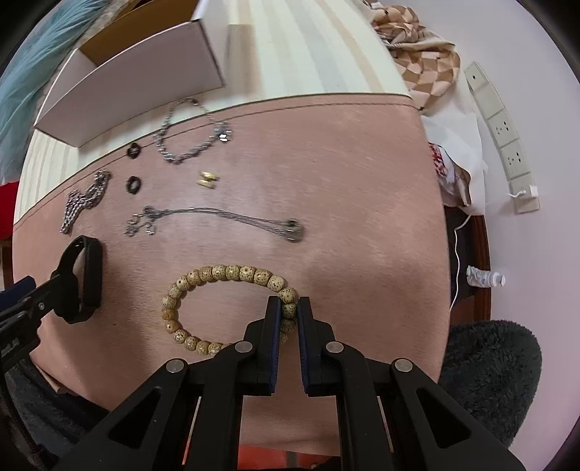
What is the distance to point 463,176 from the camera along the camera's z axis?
1.245 ft

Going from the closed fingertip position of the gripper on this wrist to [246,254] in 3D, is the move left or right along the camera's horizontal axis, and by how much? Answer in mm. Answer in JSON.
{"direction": "left", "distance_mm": 26}

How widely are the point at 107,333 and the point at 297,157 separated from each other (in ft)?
0.67

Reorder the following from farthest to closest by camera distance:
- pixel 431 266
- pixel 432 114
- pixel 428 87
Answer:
1. pixel 432 114
2. pixel 428 87
3. pixel 431 266

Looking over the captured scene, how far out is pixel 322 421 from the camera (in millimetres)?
124

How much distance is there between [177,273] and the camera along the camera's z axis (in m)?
0.13

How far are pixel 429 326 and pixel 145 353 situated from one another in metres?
0.21

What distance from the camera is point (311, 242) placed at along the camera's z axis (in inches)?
5.17

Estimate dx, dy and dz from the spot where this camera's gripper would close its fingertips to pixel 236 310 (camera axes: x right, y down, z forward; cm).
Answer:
(-3.3, 0.3, 0.1)

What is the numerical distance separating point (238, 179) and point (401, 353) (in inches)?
6.24

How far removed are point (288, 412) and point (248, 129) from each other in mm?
197

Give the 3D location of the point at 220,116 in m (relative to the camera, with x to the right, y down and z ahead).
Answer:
(-0.049, -0.093, 0.136)

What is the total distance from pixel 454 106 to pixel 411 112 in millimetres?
542

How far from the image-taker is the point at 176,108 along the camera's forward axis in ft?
0.45

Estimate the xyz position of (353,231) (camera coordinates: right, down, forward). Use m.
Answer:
(0.039, -0.009, 0.131)

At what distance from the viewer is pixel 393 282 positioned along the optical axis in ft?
0.42

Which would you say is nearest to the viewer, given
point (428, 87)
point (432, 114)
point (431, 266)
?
point (431, 266)

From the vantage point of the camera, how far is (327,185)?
0.13m

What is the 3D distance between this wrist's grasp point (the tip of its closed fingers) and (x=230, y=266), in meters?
0.04

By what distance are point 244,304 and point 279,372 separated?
0.05 metres

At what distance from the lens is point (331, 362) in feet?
0.23

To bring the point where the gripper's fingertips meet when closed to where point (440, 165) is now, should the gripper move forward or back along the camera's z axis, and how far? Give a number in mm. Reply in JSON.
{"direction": "forward", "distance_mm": 268}

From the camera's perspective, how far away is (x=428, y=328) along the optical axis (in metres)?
0.13

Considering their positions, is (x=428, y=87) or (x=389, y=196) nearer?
(x=389, y=196)

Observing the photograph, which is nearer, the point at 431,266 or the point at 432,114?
the point at 431,266

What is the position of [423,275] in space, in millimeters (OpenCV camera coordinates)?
(90, 20, 129)

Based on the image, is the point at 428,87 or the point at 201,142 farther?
the point at 428,87
